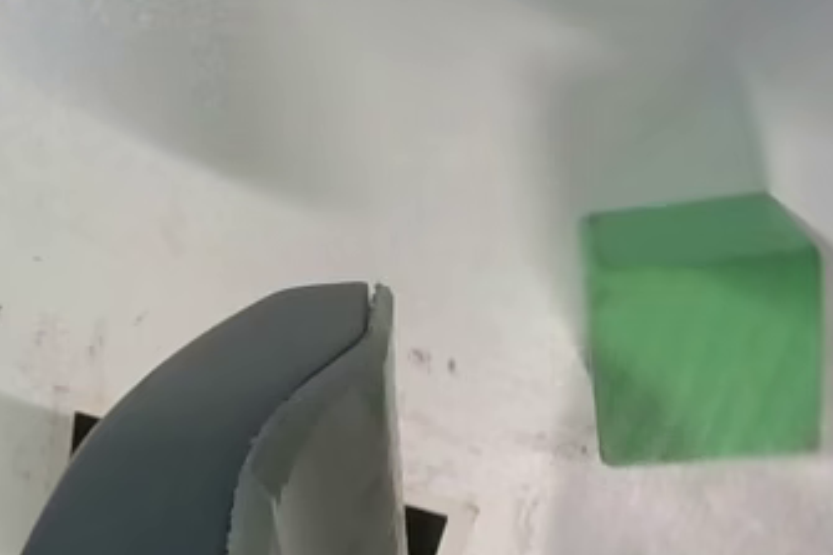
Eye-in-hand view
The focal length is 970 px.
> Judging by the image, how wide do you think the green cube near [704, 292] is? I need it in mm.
About 40 mm
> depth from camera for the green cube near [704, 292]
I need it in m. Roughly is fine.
About 0.17 m
